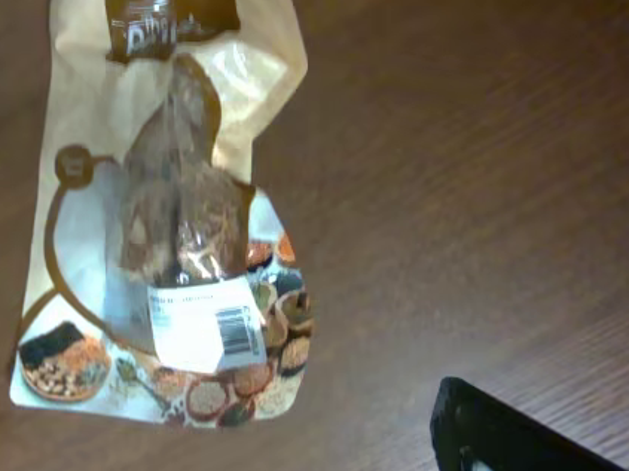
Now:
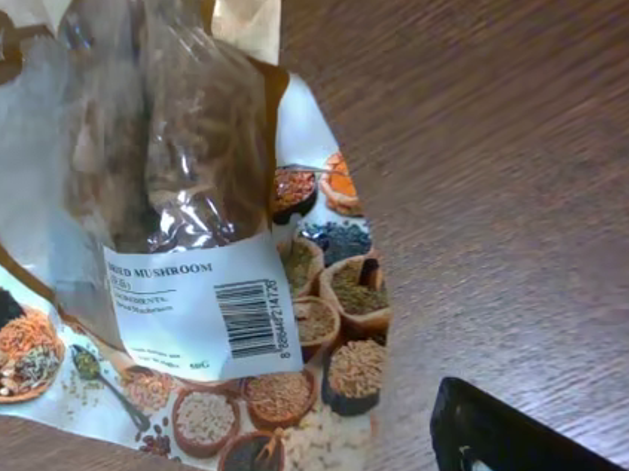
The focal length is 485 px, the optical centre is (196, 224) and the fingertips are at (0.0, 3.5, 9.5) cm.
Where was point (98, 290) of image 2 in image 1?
[138, 318]
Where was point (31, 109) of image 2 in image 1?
[97, 205]
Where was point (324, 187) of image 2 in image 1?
[276, 252]
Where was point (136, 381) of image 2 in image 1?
[161, 379]
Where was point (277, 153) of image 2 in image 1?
[249, 232]
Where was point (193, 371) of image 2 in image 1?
[201, 365]
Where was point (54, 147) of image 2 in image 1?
[114, 229]
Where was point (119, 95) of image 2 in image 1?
[162, 200]
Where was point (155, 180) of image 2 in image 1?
[181, 246]
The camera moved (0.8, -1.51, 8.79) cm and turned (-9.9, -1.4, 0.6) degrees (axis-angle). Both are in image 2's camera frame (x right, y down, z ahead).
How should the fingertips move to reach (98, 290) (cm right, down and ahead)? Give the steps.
Match in image 1: (138, 318)
Lens distortion: small
With the camera's turn undone = (138, 318) rotated by (9.9, 1.4, -0.6) degrees = (151, 233)
Disparity in y = 233 − 290 = -57 px
Pixels from centre = 233 − 224 = 9 px
Depth = (focal length × move down − pixels from centre × move ahead) ÷ disparity = (485 × (-1.51) − 9 × 8.79) ÷ (-57) = (-732.35 − 79.11) ÷ (-57) = -811.46 ÷ (-57) = 14.2 cm
Right of the camera = (x − centre x) × depth ÷ focal length = (98 − 196) × 14.2 ÷ 485 = -2.9 cm
Down from the camera = (y − centre y) × depth ÷ focal length = (290 − 224) × 14.2 ÷ 485 = 1.9 cm
From the fingertips = (right, down, depth) − fingertips = (-2.9, 1.9, 14.2) − (0.0, 3.5, 9.5) = (-2.9, -1.6, 4.7) cm
Would closing now pinch that exact spot? no
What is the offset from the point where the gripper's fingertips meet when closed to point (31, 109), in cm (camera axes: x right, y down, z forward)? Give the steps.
Match in image 1: (97, 205)
Lens distortion: small
With the camera's turn undone = (97, 205) rotated by (9.9, 1.4, -0.6) degrees = (107, 121)
Disparity in x = 107 − 31 = 76 px
Pixels from centre = 107 − 196 = -89 px
Depth = (focal length × move right − pixels from centre × move ahead) ÷ disparity = (485 × 0.8 − (-89) × 8.79) ÷ 76 = (388 − (-782.31)) ÷ 76 = 1170.31 ÷ 76 = 15.4 cm
Right of the camera = (x − centre x) × depth ÷ focal length = (31 − 196) × 15.4 ÷ 485 = -5.2 cm
Down from the camera = (y − centre y) × depth ÷ focal length = (109 − 224) × 15.4 ÷ 485 = -3.7 cm
From the fingertips = (right, down, depth) − fingertips = (-5.2, -3.7, 15.4) − (0.0, 3.5, 9.5) = (-5.2, -7.2, 5.9) cm
Would closing now pinch that exact spot? no
